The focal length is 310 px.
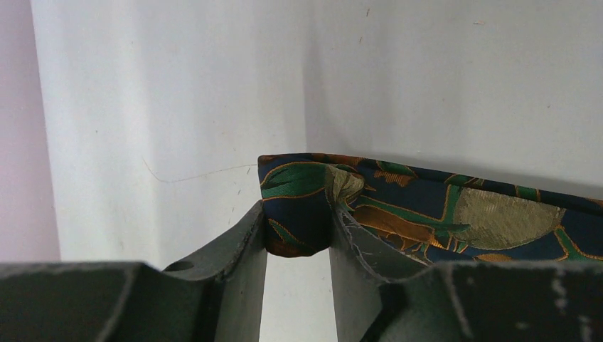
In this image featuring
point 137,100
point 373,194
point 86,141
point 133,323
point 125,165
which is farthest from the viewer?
point 86,141

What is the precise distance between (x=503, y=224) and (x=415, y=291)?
0.375ft

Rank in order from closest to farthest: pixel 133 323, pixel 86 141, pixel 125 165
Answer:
1. pixel 133 323
2. pixel 125 165
3. pixel 86 141

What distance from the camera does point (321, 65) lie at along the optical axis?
187 millimetres

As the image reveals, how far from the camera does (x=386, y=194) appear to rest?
6.35 inches

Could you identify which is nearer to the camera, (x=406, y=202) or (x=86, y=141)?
(x=406, y=202)

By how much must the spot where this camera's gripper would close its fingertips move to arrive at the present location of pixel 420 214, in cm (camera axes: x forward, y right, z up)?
(0.2, 6.0, -0.3)

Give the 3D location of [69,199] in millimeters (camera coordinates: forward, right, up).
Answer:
(396, -307, -37)

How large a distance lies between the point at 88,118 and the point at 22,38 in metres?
0.22

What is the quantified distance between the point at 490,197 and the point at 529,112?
0.04 metres

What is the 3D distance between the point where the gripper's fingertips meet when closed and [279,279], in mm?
92

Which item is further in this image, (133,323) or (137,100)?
(137,100)

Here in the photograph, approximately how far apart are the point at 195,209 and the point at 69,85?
26.4 cm

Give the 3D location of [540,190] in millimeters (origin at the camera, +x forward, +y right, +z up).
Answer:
(131, 102, -8)

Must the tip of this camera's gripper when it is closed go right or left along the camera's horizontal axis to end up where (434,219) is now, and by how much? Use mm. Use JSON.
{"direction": "right", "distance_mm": 66}

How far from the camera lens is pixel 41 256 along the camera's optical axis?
17.43 inches

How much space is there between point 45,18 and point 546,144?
0.55 m

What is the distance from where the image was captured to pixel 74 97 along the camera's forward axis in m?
0.37

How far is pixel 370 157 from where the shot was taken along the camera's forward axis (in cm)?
17.5

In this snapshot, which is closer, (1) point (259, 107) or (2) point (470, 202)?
(2) point (470, 202)

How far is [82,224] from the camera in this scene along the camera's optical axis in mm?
380

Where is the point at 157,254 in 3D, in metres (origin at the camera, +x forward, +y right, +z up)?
(0.297, -0.143, -0.080)

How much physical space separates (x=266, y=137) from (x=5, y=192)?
0.43 metres

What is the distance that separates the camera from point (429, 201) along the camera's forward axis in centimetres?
14.9

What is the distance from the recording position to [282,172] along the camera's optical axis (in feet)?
0.39

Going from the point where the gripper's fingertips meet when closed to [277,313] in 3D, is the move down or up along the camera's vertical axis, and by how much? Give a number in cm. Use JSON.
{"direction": "down", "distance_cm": 8.6}

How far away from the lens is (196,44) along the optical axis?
24.5 centimetres
